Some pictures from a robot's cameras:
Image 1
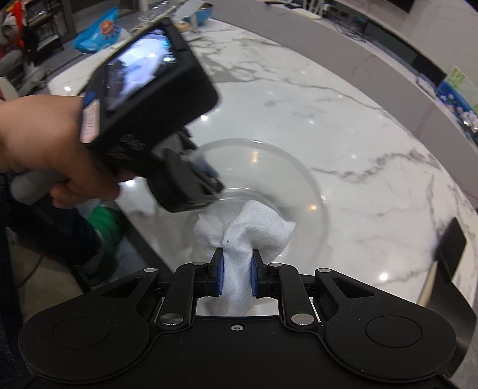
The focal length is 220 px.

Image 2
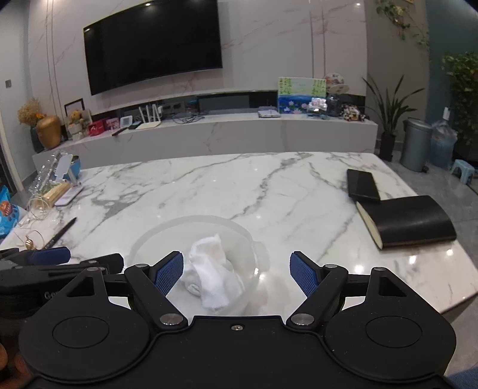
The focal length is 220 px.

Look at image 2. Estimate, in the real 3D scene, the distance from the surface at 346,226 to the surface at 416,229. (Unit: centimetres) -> 14.1 centimeters
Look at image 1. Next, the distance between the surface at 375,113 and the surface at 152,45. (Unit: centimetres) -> 50.8 centimeters
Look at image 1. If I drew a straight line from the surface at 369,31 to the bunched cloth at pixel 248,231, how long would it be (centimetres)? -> 175.2 centimeters
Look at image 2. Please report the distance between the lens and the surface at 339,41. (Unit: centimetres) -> 128.1 centimeters
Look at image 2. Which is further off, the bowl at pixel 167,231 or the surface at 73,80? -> the surface at 73,80
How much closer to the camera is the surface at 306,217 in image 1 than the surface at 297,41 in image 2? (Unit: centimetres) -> 104.5 centimeters
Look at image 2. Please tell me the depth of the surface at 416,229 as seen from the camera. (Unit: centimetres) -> 30.9 centimeters
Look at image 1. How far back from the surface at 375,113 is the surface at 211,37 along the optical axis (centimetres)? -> 7.4 centimeters
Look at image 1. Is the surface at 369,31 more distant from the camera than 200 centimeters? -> no
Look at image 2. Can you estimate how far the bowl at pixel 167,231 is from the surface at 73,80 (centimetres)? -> 224.5 centimeters
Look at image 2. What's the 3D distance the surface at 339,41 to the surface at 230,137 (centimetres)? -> 118.8 centimeters
